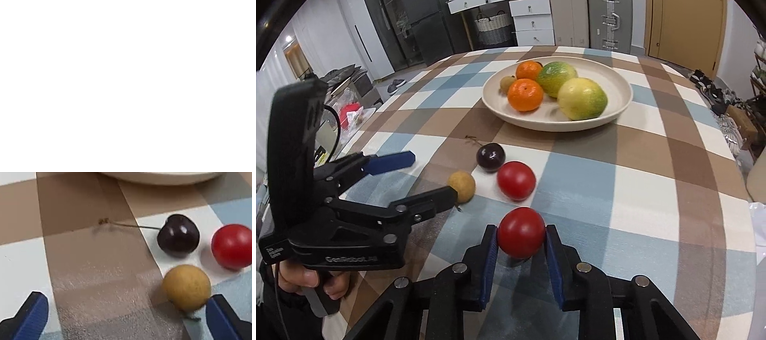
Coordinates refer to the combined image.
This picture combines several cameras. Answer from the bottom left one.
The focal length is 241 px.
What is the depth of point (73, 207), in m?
0.22
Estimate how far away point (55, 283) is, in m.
0.17
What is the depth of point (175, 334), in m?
0.15
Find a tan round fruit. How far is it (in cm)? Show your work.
Pixel: (186, 287)
Opposite edges: (171, 302), (203, 271)
Apparent span = √((203 − 171)² + (302 − 271)²) = 45 px
Physical span ≈ 2.9 cm
Distance from the camera = focal length × physical span ÷ apparent span = 241 × 2.9 ÷ 45 = 15.5 cm
